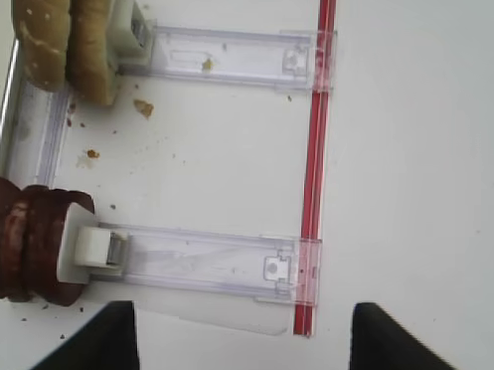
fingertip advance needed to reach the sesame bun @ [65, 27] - 13.9 cm.
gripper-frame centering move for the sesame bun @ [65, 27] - Left: 8.1 cm, up: 6.8 cm.
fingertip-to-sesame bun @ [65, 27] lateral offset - Left: 8.1 cm.
